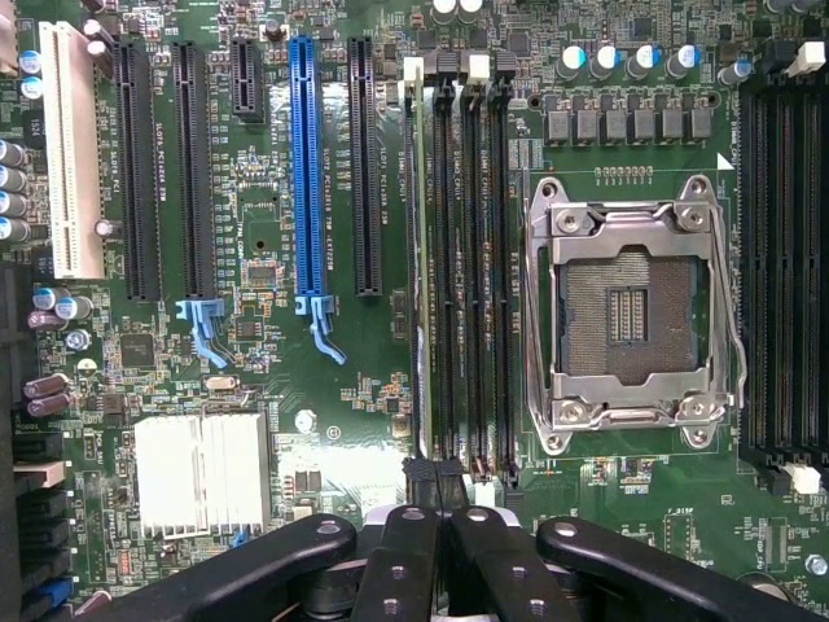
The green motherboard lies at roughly 18.1 cm from the camera.
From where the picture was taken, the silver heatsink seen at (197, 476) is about 18.1 cm away.
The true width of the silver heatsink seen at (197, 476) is 4.6 cm.
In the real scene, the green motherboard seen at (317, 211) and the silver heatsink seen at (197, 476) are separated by 10.4 cm, point to point.
